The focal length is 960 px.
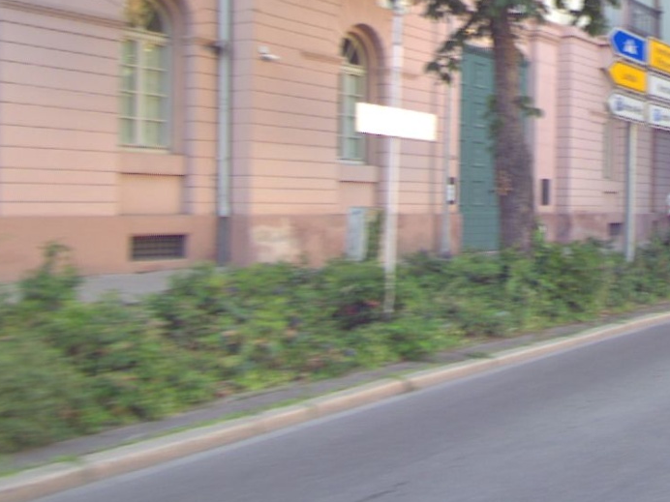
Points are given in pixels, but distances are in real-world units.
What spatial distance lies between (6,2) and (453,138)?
9.97 metres

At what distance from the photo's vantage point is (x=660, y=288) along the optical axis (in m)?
14.2

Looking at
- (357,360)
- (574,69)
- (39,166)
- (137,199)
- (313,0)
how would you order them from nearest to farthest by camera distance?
(357,360) < (39,166) < (137,199) < (313,0) < (574,69)

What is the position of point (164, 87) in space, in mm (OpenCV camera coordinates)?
(-2538, -2410, 15373)

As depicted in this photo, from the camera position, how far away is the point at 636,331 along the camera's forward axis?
10.8 meters

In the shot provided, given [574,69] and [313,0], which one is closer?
[313,0]

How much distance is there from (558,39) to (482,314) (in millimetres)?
15470

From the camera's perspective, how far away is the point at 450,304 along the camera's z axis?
1055 cm

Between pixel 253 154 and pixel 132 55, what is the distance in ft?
7.31

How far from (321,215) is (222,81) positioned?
8.86 ft

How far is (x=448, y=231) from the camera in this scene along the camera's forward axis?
19353 mm

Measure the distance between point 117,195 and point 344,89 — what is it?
15.8ft

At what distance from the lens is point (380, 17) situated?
1765cm

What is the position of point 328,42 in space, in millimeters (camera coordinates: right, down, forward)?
(-76, -3449, 16639)

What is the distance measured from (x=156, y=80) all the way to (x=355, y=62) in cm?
398

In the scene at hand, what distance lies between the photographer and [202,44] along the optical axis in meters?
15.3

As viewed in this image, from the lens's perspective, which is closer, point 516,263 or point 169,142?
point 516,263

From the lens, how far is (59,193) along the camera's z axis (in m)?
13.7

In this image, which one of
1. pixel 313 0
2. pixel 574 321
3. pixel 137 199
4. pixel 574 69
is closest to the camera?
pixel 574 321

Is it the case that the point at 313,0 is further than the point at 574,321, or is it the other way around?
the point at 313,0

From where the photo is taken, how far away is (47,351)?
6754mm

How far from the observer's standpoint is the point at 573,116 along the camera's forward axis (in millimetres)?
23668

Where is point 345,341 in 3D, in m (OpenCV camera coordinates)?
(0.12, 0.78, 8.85)
